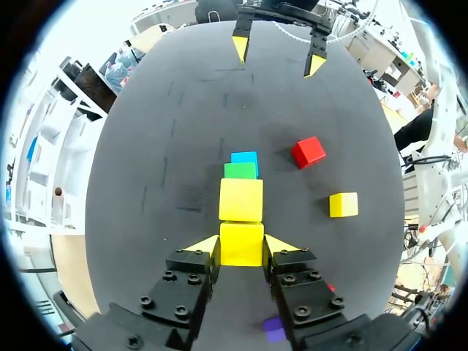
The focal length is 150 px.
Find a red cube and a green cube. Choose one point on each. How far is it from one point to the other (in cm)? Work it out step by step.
Red cube: pixel (308, 151), depth ≈ 17.8 cm
Green cube: pixel (241, 171), depth ≈ 14.3 cm
Offset across the image ≈ 8.8 cm
Depth offset = 17.8 − 14.3 = 3.5 cm
Straight-line distance = √(offset across the image² + depth offset²) = √(8.8² + 3.5²) = 9.5 cm
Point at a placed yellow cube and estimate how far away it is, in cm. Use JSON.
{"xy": [344, 202], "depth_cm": 16.1}
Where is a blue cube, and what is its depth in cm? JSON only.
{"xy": [238, 157], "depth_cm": 17.7}
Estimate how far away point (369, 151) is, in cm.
20.8
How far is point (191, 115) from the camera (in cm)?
22.9
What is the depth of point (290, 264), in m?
0.069
